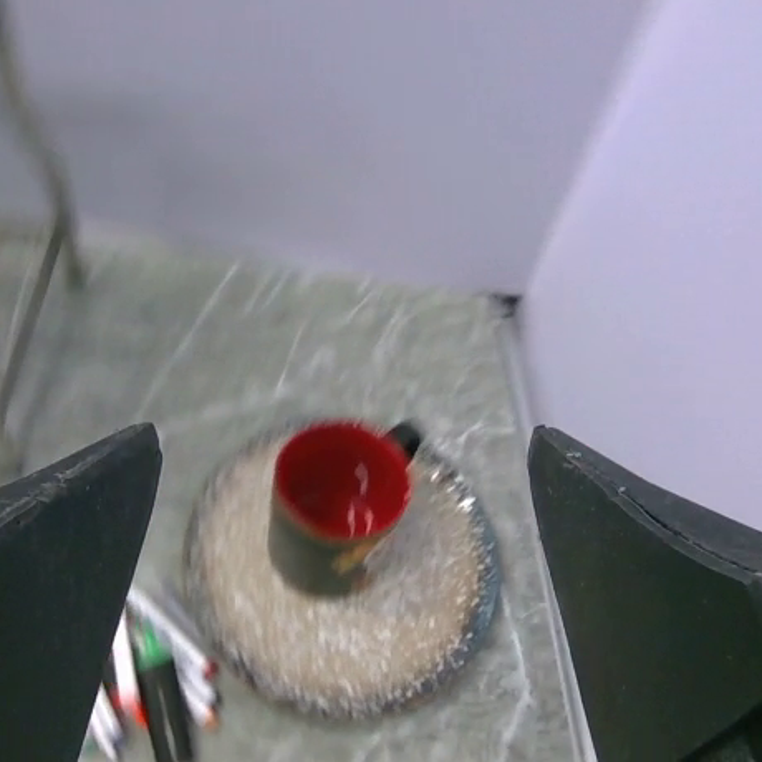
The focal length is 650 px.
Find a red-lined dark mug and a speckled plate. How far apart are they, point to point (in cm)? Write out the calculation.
Red-lined dark mug: at (342, 479), depth ≈ 55.4 cm
Speckled plate: at (363, 655), depth ≈ 51.2 cm
Offset across the image ≈ 13.3 cm
Depth offset = 55.4 − 51.2 = 4.2 cm
Straight-line distance = √(offset across the image² + depth offset²) = √(13.3² + 4.2²) = 13.9 cm
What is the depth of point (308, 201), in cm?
77.0
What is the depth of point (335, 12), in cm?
61.4
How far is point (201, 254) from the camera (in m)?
0.811
